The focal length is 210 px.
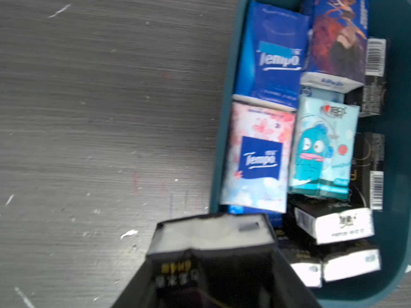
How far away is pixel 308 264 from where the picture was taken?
156 mm

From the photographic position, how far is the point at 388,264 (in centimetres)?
16.3

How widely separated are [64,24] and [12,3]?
0.162 feet

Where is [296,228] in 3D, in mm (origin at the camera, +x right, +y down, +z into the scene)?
(78, 59, 181)

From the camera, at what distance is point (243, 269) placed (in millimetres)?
70

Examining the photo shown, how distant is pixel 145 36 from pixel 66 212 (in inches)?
7.01

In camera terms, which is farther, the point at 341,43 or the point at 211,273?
the point at 341,43

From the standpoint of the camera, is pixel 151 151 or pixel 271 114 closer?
pixel 271 114

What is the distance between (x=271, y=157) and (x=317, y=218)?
0.178 feet

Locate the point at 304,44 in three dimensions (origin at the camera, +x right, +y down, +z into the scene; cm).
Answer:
(7.8, -8.1, 15.7)

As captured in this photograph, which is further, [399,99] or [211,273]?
[399,99]

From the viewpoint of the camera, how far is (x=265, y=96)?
15.6 cm

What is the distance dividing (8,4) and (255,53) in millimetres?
236

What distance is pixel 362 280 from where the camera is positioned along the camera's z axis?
0.166 metres

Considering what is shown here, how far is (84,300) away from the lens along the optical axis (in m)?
0.211

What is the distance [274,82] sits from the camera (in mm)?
155

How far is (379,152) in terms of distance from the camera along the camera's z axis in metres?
0.175

